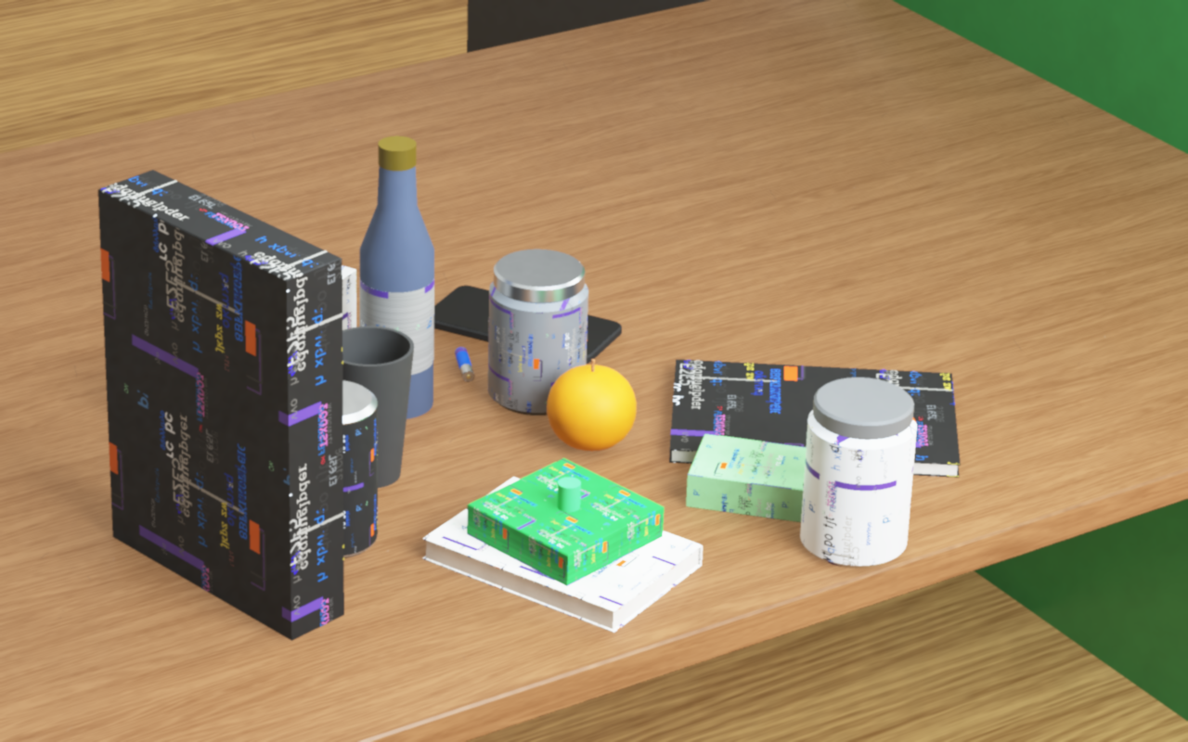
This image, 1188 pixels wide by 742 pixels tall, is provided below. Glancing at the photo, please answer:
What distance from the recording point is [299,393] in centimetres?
231.0

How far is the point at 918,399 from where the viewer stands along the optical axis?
2730mm

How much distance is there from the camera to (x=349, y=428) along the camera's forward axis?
8.025ft

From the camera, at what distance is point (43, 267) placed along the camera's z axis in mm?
2926

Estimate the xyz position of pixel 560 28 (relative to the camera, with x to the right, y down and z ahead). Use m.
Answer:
(-0.041, -0.411, 3.986)

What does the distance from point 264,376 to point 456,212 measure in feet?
2.494

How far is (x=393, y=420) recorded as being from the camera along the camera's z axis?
101.16 inches

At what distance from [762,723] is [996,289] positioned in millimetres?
656

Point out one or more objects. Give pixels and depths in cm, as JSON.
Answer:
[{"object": "jar", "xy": [535, 326], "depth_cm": 266.6}, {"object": "battery", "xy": [464, 364], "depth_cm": 276.4}]

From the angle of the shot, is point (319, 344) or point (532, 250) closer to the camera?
point (319, 344)

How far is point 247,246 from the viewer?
230.6 cm

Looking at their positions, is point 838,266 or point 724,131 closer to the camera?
point 838,266

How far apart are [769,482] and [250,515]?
0.423 metres

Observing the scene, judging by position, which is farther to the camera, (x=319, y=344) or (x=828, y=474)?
(x=828, y=474)

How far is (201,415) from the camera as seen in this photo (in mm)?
2383

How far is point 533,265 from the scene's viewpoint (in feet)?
8.823

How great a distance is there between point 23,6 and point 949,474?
278.9 cm

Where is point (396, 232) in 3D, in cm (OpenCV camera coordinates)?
(-15.6, -11.0, 262.9)
